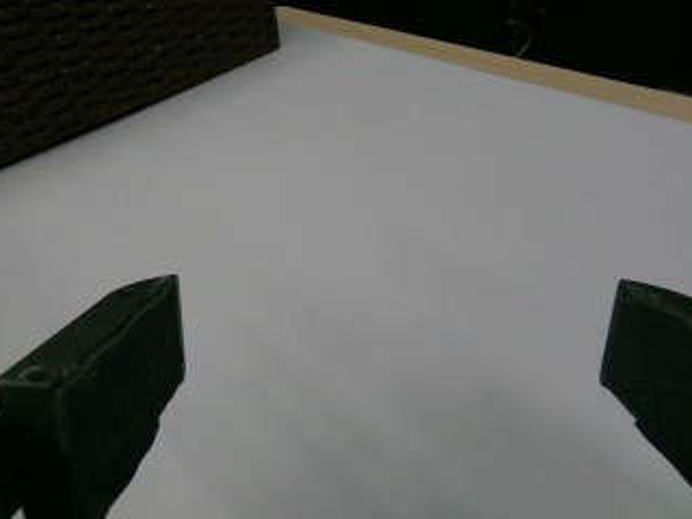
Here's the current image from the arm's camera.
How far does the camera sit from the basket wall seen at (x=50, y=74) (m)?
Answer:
0.361
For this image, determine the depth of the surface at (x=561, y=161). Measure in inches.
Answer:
12.8
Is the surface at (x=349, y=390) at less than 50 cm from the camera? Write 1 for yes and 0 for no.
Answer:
1
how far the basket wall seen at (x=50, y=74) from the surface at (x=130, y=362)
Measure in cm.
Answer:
38.3
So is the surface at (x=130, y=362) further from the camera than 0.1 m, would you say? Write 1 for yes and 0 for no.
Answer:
0
